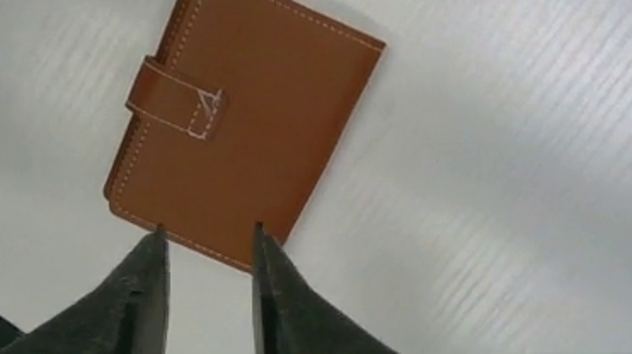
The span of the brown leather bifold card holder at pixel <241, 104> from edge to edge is 8.2 cm.
